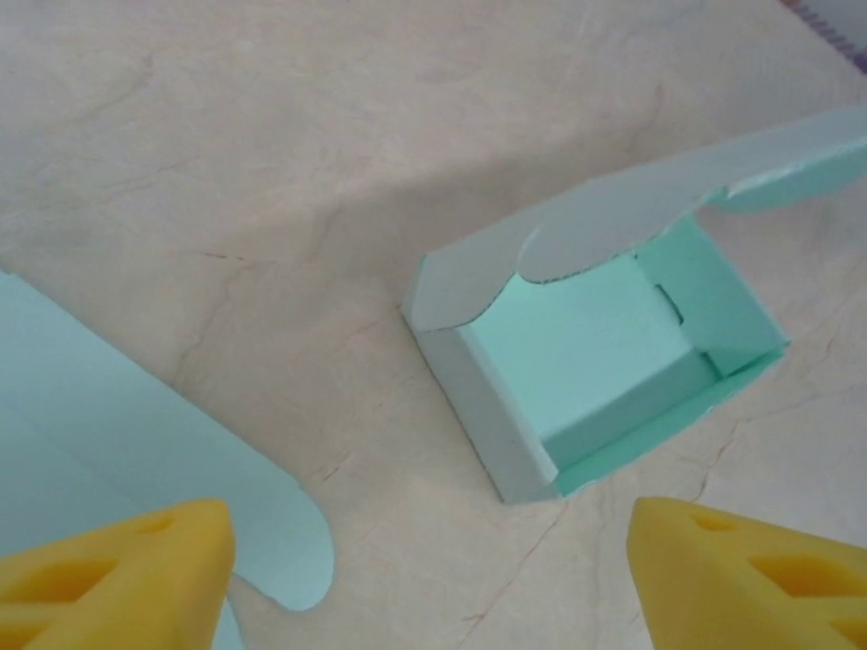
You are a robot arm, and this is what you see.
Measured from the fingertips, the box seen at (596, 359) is 20 cm away.
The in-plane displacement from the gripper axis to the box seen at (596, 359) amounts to 9 cm to the right and 6 cm down.
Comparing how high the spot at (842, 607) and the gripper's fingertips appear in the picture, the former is lower.
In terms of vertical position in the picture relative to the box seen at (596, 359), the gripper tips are further down.
